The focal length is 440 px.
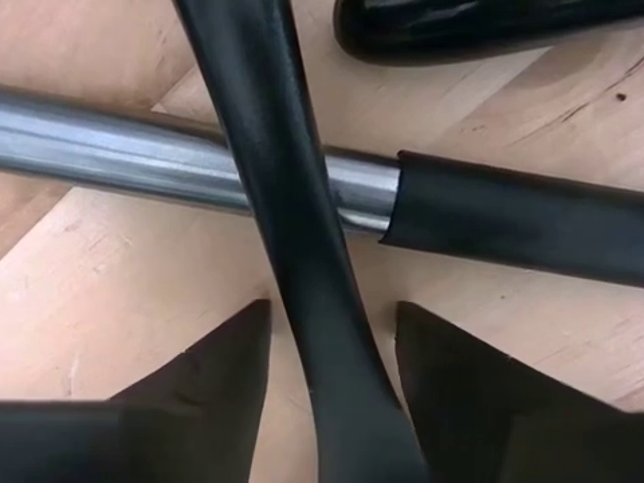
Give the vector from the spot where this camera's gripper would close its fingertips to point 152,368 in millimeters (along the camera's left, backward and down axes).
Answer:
(49, -1, 14)

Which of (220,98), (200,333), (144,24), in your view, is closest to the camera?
(220,98)

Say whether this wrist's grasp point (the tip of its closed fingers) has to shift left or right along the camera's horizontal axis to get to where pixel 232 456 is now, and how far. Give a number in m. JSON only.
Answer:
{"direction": "left", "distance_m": 0.019}

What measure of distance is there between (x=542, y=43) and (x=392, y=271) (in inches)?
2.14

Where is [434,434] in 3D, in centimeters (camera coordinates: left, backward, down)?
(-2.1, -8.4, 3.7)

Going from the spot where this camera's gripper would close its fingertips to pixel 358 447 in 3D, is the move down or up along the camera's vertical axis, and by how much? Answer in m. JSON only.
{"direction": "down", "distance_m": 0.026}

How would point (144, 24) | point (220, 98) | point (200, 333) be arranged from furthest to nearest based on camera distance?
point (200, 333) > point (144, 24) > point (220, 98)

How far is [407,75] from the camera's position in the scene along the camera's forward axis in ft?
0.30

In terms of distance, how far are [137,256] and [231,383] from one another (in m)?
0.05

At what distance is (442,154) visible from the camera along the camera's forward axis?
0.10 meters

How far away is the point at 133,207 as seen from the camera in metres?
0.10

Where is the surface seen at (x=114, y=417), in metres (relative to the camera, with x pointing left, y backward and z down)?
(0.017, -0.033, 0.014)

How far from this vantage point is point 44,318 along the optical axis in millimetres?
105

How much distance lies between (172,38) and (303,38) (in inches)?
1.08

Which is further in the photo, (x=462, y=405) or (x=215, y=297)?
(x=215, y=297)

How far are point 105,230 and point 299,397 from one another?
0.07 metres

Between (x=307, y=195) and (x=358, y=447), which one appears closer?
(x=307, y=195)

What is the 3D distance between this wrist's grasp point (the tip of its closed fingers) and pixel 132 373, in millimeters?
57

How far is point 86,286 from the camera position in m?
0.10

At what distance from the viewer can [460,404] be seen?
74 mm

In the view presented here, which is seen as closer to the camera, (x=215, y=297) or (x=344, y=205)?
(x=344, y=205)

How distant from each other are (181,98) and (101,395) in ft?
0.26

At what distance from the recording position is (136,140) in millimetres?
84

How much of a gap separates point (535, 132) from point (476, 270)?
33 millimetres

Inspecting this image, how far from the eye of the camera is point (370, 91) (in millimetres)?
93

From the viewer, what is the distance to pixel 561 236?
0.09m

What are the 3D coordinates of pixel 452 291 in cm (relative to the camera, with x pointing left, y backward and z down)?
(-3.1, -10.7, 1.2)
